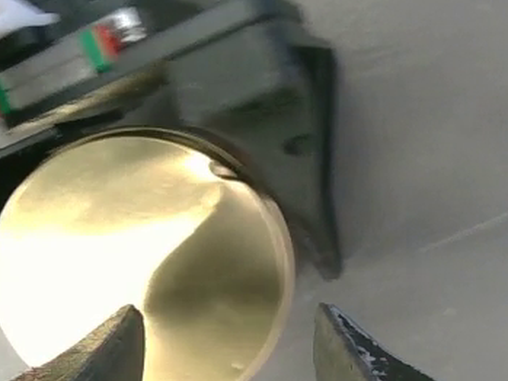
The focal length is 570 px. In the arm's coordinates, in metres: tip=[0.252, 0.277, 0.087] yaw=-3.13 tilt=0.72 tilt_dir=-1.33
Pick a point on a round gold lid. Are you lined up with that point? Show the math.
Round gold lid: at (134, 220)
Spot straight below the gripper: (232, 311)
Error right in the image ~ -0.027 m
Error up in the image ~ 0.024 m
Image right, in the arm's axes = (cos(yaw), sin(yaw)) = (cos(-3.13), sin(-3.13)) = (-1.000, -0.012)
Image up, in the arm's axes = (-sin(yaw), cos(yaw)) = (0.012, -1.000)
Move = error right * image right + error up * image up = -0.027 * (-1.000, -0.012) + 0.024 * (0.012, -1.000) = (0.027, -0.024) m
Target = tip + move = (0.252, 0.277) + (0.027, -0.024) = (0.279, 0.253) m
Length of the move = sqrt(0.027**2 + (-0.024)**2) = 0.036 m
Lined up (within 0.02 m)? 0.036 >= 0.02, so no
